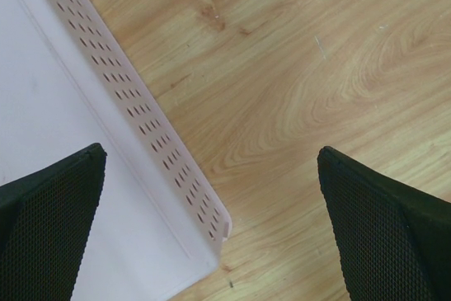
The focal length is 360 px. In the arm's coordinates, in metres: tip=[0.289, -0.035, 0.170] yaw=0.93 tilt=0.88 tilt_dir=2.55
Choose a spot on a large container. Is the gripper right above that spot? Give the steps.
Large container: at (0, 82)
Where the gripper would land: (223, 128)
Gap right in the image ≈ -0.143 m
Gap up in the image ≈ 0.032 m
Image right, in the arm's axes = (cos(yaw), sin(yaw)) = (cos(0.93), sin(0.93)) = (0.598, 0.802)
Image up, in the arm's axes = (-sin(yaw), cos(yaw)) = (-0.802, 0.598)
Move = gap right * image right + gap up * image up = -0.143 * (0.598, 0.802) + 0.032 * (-0.802, 0.598) = (-0.111, -0.096) m
New position = tip + move = (0.289, -0.035) + (-0.111, -0.096) = (0.178, -0.131) m
Distance to move = sqrt((-0.111)^2 + (-0.096)^2) = 0.147 m
Lined up (within 0.02 m)? 0.147 >= 0.02, so no
